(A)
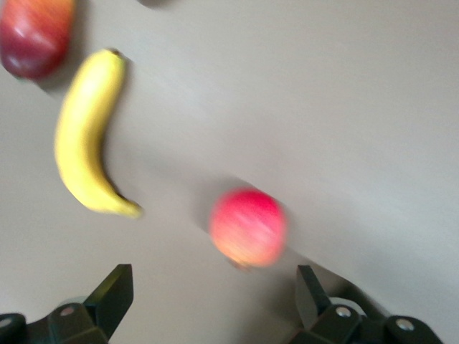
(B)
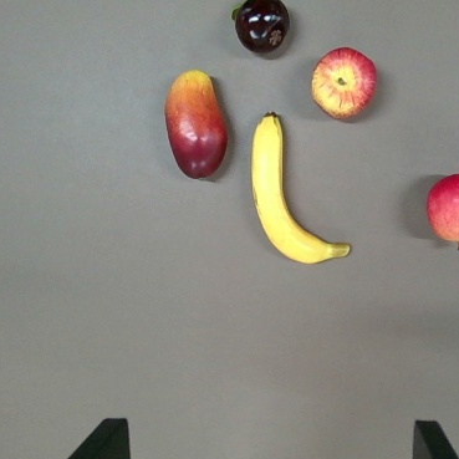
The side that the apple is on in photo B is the right.
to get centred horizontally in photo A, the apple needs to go right.
